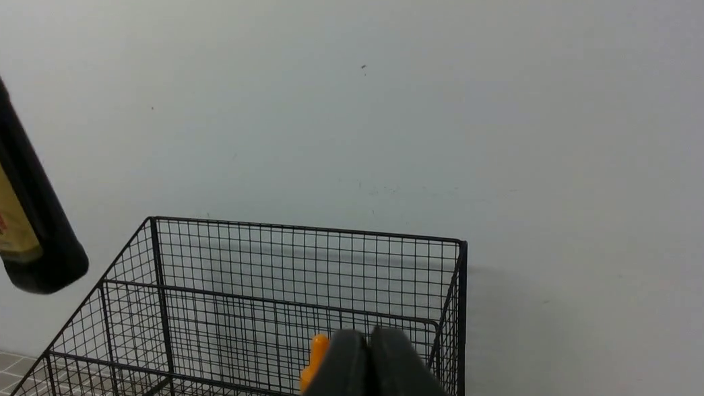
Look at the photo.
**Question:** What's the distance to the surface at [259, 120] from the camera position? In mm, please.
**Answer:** The depth is 693 mm.

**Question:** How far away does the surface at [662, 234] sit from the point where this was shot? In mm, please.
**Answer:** Approximately 559 mm.

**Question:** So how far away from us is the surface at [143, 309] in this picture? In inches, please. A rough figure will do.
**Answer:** I'd say 31 in.

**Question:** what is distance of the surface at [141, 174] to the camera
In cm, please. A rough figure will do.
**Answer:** Maybe 77 cm.

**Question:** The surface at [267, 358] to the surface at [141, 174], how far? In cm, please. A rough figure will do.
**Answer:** About 28 cm apart.

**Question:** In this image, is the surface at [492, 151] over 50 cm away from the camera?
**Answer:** Yes

